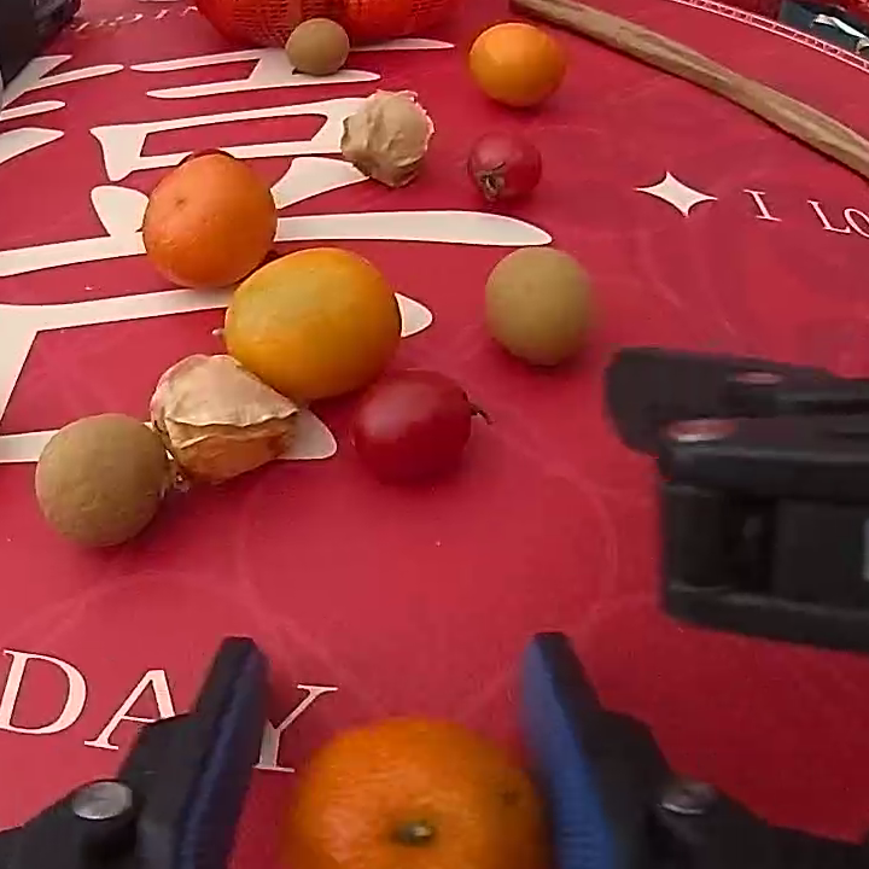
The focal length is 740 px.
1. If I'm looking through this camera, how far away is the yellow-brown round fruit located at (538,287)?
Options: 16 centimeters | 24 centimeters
16 centimeters
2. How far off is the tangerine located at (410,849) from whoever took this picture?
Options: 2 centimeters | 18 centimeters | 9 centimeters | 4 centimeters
9 centimeters
